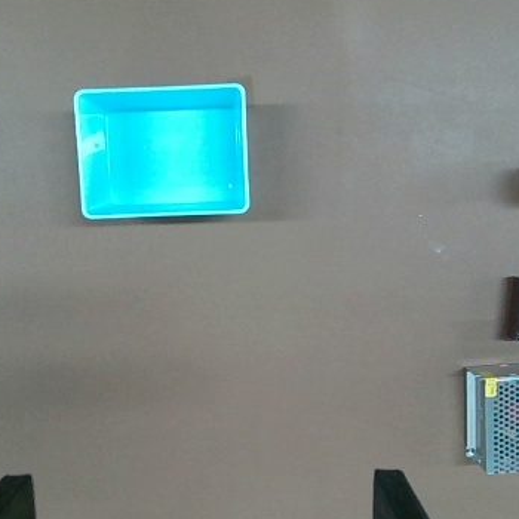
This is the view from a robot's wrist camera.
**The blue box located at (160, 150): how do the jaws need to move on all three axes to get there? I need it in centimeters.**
left by 7.0 centimeters, up by 14.1 centimeters, forward by 40.3 centimeters

